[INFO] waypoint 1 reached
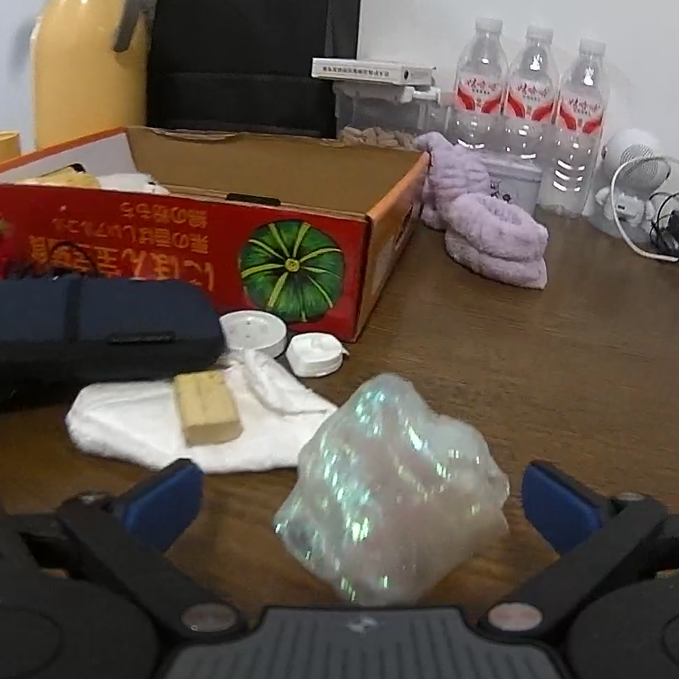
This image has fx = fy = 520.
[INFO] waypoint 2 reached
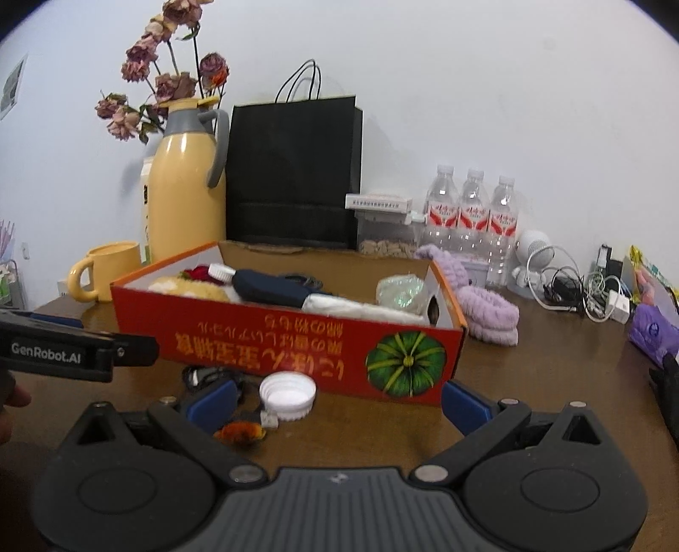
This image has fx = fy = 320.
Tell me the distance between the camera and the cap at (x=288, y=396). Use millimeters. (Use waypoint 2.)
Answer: Somewhere near 218 mm.
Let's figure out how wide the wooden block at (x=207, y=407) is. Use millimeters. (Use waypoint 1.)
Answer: About 24 mm across.
